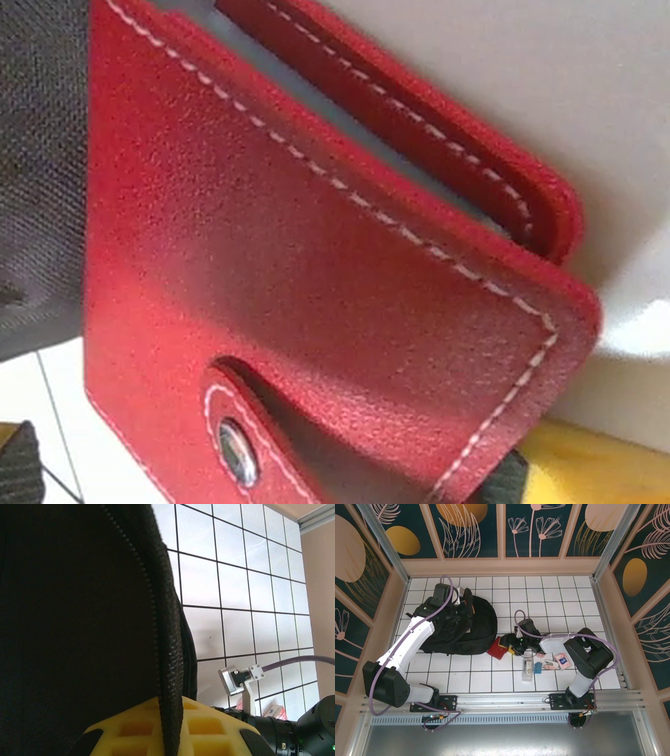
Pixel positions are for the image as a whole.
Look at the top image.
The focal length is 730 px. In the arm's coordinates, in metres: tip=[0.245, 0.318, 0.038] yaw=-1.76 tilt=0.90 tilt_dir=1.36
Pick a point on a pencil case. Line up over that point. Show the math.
Pencil case: pixel (290, 347)
Where the gripper would land: (259, 450)
Offset right in the image ≈ 0.002 m
Offset up in the image ≈ 0.017 m
Image right, in the arm's axes = (cos(yaw), sin(yaw)) = (cos(-1.76), sin(-1.76)) = (-0.188, -0.982)
Image up, in the arm's axes = (-sin(yaw), cos(yaw)) = (0.982, -0.188)
Move = offset right · image right + offset up · image up = 0.002 · (-0.188, -0.982) + 0.017 · (0.982, -0.188) = (0.016, -0.005) m
Goal = tip + move = (0.245, 0.318) + (0.016, -0.005) = (0.261, 0.313) m
Distance to move = √(0.016² + (-0.005)²) = 0.017 m
Lined up to begin with (within 0.02 m)? 0.017 < 0.02, so yes
